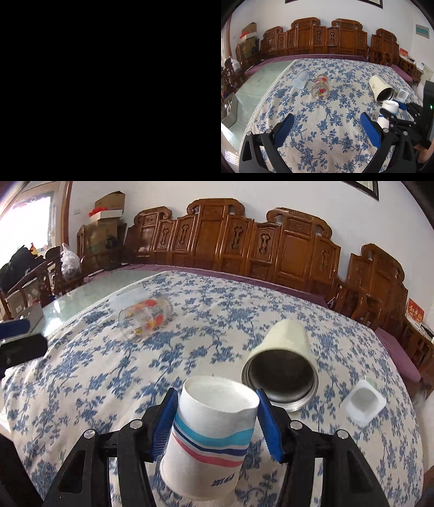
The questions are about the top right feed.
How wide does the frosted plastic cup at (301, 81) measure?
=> 2.1 inches
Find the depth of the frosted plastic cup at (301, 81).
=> 13.0 inches
